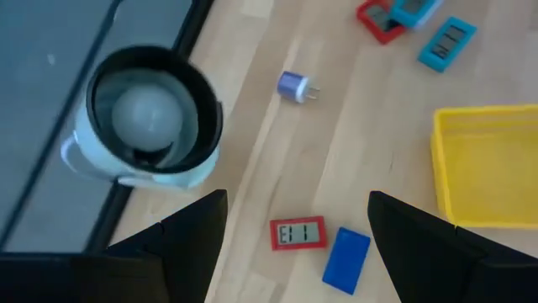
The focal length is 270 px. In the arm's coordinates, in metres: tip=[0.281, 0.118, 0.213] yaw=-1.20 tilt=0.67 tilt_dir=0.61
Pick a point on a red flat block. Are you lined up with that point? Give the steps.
Red flat block: at (299, 234)
Spot straight below the gripper: (316, 225)
Offset right in the picture ≈ -0.019 m
Offset up in the picture ≈ -0.010 m
Picture right, in the arm's axes = (cos(yaw), sin(yaw)) = (cos(-1.20), sin(-1.20)) = (0.362, -0.932)
Picture up, in the arm's axes = (-sin(yaw), cos(yaw)) = (0.932, 0.362)
Move = offset right · picture right + offset up · picture up = -0.019 · (0.362, -0.932) + (-0.010) · (0.932, 0.362) = (-0.016, 0.014) m
Goal = tip + move = (0.281, 0.118) + (-0.016, 0.014) = (0.265, 0.132) m
Distance to move = √((-0.016)² + 0.014²) = 0.021 m
Lined up (within 0.02 m)? 0.021 ≥ 0.02, so no
